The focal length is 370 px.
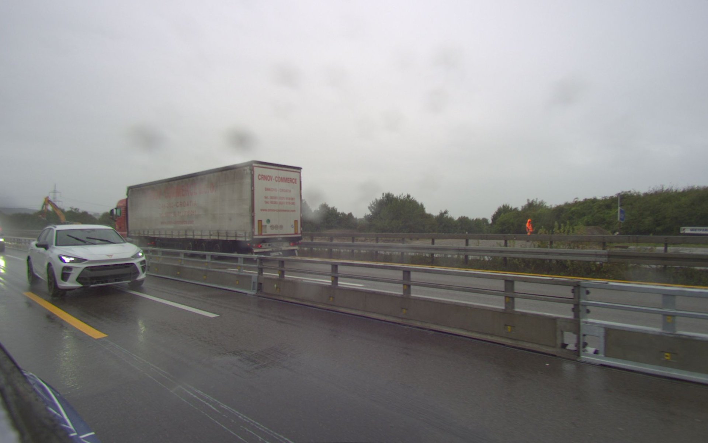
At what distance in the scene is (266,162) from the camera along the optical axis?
13.5m

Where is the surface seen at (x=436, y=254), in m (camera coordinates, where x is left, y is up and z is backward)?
(-3.16, -1.20, -13.23)

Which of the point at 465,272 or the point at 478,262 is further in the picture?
the point at 478,262

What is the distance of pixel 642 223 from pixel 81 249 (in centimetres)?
4760

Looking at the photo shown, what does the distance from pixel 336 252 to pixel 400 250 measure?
3956 mm

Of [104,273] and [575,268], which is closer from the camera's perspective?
[104,273]

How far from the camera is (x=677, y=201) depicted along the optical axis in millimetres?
37075

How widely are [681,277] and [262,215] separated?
41.5 ft

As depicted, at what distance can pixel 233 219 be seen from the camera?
15194mm

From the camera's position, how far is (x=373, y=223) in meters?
67.9

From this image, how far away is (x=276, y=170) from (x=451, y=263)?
7.16 metres

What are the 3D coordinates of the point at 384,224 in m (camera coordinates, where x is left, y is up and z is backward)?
(-6.28, -0.72, -64.80)

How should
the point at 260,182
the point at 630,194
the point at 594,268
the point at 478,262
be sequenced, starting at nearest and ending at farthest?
1. the point at 594,268
2. the point at 478,262
3. the point at 260,182
4. the point at 630,194

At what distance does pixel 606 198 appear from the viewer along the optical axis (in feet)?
154

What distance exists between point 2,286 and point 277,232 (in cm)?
766

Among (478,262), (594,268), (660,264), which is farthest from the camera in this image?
(478,262)

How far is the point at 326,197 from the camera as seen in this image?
15052 millimetres

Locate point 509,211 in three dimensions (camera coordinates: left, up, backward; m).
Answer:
(-32.83, 1.66, -74.96)

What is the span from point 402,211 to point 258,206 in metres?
53.4

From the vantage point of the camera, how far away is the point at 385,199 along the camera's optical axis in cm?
7393

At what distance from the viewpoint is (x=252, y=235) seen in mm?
14284

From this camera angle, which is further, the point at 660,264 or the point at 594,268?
the point at 594,268

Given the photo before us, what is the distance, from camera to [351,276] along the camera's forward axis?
10.9 m
